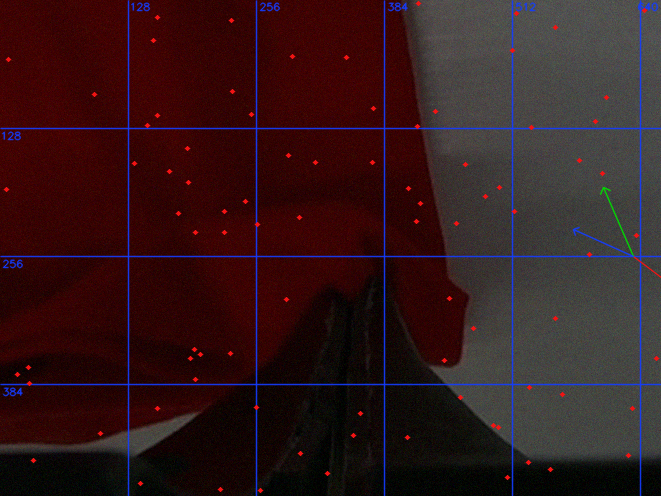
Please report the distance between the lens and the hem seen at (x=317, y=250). 0.18 metres
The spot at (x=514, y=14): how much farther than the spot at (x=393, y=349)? 0.05 metres
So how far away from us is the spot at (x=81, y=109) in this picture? 0.19 metres
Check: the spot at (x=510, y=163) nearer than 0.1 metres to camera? no
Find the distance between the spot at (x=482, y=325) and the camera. 0.19 metres
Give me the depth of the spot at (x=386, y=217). 0.18 metres
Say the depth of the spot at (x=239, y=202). 0.19 metres
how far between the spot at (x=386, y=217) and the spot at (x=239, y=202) 0.03 metres
